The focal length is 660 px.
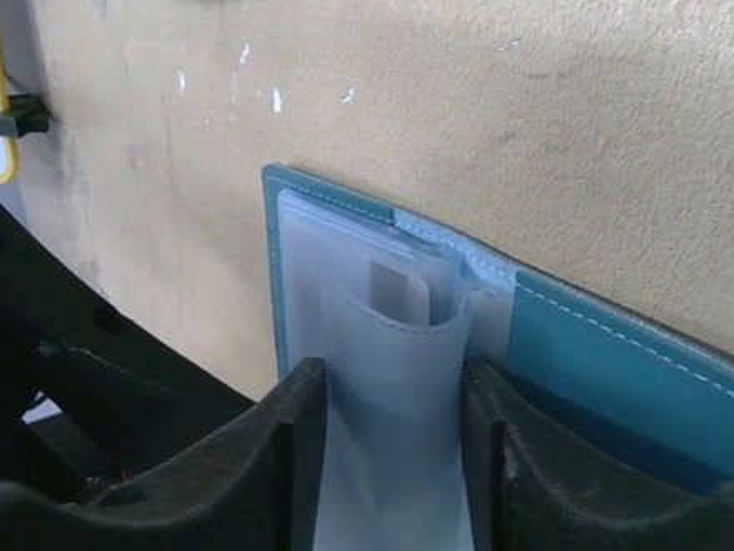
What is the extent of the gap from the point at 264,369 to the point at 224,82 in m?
0.11

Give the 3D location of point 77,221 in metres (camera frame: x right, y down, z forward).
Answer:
(-0.195, -0.036, 0.453)

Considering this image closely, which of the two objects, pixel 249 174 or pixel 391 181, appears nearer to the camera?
pixel 391 181

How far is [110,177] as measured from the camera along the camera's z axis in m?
0.36

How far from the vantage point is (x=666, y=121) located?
0.10 metres

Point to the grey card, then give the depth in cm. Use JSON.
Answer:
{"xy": [397, 291], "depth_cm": 15.1}

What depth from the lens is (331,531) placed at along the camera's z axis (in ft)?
0.52

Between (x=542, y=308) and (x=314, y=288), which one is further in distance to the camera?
(x=314, y=288)

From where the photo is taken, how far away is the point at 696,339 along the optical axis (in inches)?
4.10

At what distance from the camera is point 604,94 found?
0.11 meters

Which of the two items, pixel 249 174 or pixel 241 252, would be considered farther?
pixel 241 252

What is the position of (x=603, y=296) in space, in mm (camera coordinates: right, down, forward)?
(43, 4, 118)

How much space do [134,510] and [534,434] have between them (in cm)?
5.6

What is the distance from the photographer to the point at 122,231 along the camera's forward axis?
36.9cm

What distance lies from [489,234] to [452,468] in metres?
0.05

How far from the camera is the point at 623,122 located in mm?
106

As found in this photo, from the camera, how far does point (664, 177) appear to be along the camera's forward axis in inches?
4.04

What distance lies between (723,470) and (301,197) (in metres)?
0.12
